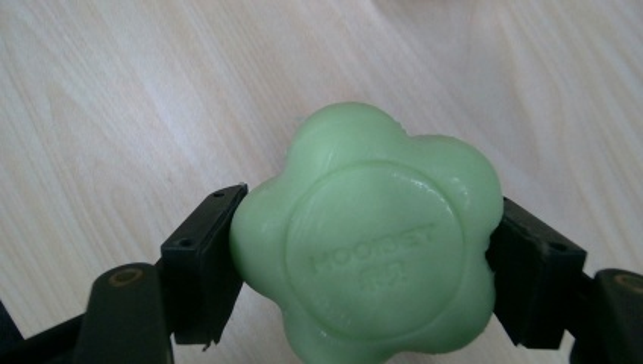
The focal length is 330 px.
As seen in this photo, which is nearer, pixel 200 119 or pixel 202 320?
pixel 202 320

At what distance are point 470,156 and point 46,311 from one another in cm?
18.7

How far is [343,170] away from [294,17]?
108 mm

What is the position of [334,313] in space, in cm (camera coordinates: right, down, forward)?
(0.3, 2.8, 7.0)

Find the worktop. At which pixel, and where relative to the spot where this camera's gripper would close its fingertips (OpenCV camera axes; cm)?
(114, 97), offset (-10.1, -4.6, 3.4)

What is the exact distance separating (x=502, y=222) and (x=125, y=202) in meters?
0.149

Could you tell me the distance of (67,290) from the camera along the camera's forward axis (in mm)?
148

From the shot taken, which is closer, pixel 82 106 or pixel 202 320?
pixel 202 320

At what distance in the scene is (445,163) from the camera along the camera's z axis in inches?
2.75

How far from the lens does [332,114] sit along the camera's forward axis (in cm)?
7.2

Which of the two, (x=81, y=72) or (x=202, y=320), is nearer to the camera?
(x=202, y=320)

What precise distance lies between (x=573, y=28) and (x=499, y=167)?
70mm

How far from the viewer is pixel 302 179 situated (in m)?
0.068

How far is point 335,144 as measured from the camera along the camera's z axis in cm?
6.7

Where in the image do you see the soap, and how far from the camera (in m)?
(372, 243), 0.067 m

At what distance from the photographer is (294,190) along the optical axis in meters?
0.069

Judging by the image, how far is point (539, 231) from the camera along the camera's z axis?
7.1cm

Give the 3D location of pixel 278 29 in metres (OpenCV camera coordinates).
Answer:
(-0.019, -0.068, 0.146)

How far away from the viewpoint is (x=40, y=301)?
14.8 cm
